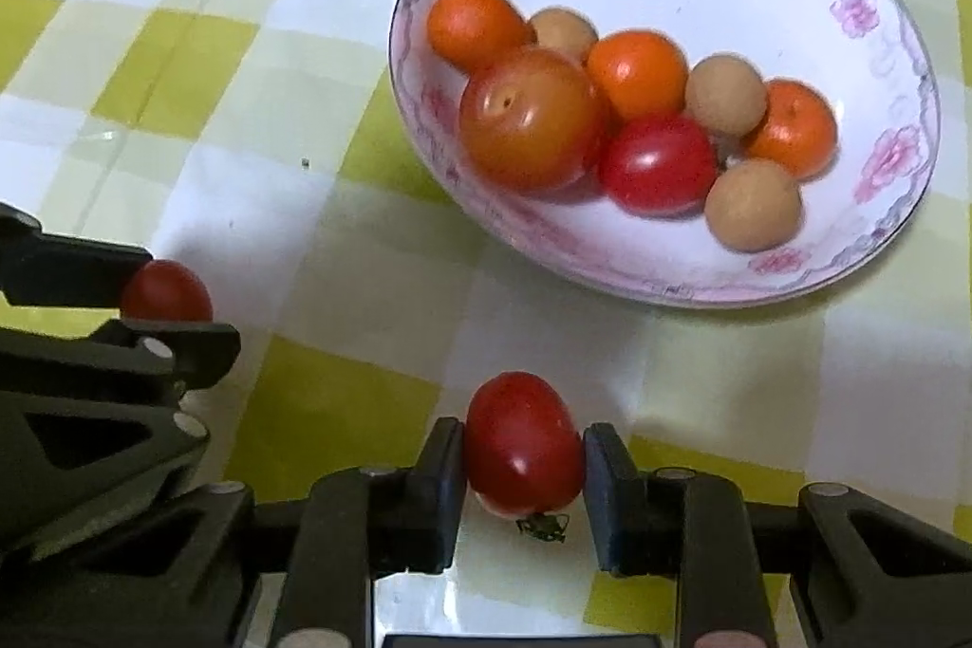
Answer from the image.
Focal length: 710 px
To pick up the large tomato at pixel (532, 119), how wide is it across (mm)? Around 40 millimetres across.
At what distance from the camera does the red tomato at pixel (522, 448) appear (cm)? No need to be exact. Roughly 14 centimetres from the viewpoint.
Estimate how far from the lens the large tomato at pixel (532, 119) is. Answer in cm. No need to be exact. Depth: 19 centimetres.
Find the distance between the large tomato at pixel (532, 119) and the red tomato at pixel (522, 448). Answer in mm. They're about 91 millimetres apart.
